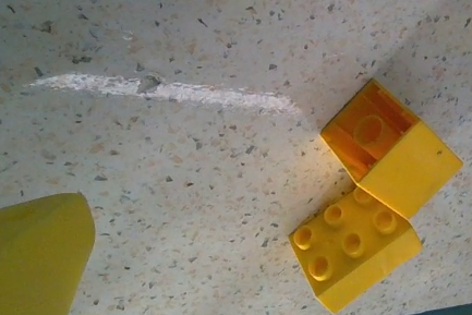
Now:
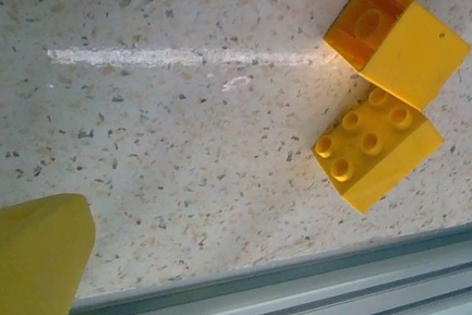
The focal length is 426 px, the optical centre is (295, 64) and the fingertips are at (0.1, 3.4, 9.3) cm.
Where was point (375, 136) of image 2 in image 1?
[358, 237]
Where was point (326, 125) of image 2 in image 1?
[307, 214]
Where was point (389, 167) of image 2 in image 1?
[368, 271]
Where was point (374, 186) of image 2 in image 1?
[350, 289]
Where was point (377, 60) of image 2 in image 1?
[376, 173]
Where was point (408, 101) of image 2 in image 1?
[397, 211]
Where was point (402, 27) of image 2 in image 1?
[405, 144]
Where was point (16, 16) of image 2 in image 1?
[10, 89]
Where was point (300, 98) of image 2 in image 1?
[286, 187]
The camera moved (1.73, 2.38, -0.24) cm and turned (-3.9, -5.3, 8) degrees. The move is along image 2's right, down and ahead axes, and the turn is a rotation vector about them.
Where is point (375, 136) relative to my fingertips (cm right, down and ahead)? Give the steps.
In image 1: (358, 237)
Lens distortion: small
Corrected for the turn = (358, 237) rotated by (3.9, 5.3, -8) degrees = (418, 194)
Parallax in y = 194 − 136 = 58 px
Pixels from centre = 194 − 64 = 130 px
Depth = (focal length × move down − pixels from centre × move ahead) ÷ parallax = (426 × 2.38 − 130 × (-0.24)) ÷ 58 = (1013.88 − (-31.2)) ÷ 58 = 1045.08 ÷ 58 = 18.0 cm
Right of the camera = (x − centre x) × depth ÷ focal length = (375 − 295) × 18.0 ÷ 426 = 3.4 cm
Down from the camera = (y − centre y) × depth ÷ focal length = (136 − 64) × 18.0 ÷ 426 = 3.0 cm
From the fingertips = (right, down, depth) − fingertips = (3.4, 3.0, 18.0) − (0.1, 3.4, 9.3) = (3.3, -0.4, 8.7) cm
Would closing now pinch that exact spot? no
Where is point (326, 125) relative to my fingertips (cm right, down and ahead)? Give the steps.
In image 1: (307, 214)
Lens distortion: small
Corrected for the turn = (307, 214) rotated by (3.9, 5.3, -8) degrees = (364, 178)
Parallax in y = 178 − 125 = 53 px
Pixels from centre = 178 − 64 = 114 px
Depth = (focal length × move down − pixels from centre × move ahead) ÷ parallax = (426 × 2.38 − 114 × (-0.24)) ÷ 53 = (1013.88 − (-27.36)) ÷ 53 = 1041.24 ÷ 53 = 19.6 cm
Right of the camera = (x − centre x) × depth ÷ focal length = (326 − 295) × 19.6 ÷ 426 = 1.4 cm
Down from the camera = (y − centre y) × depth ÷ focal length = (125 − 64) × 19.6 ÷ 426 = 2.8 cm
From the fingertips = (right, down, depth) − fingertips = (1.4, 2.8, 19.6) − (0.1, 3.4, 9.3) = (1.3, -0.6, 10.3) cm
Would closing now pinch that exact spot? no
